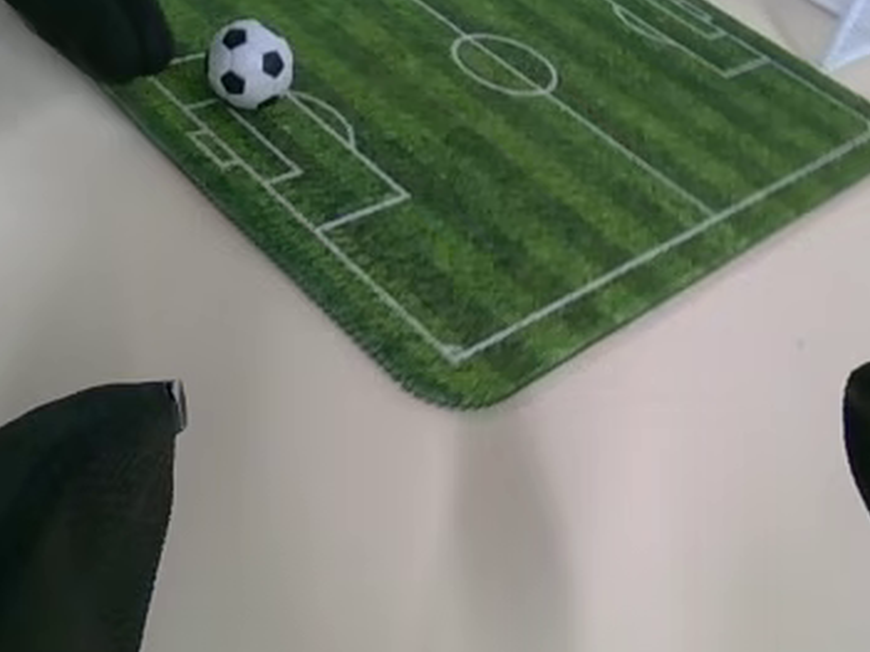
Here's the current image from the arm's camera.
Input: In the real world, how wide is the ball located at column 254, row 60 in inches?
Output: Best guess: 0.9 inches.
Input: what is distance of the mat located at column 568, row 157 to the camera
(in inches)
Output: I'd estimate 11.0 inches.
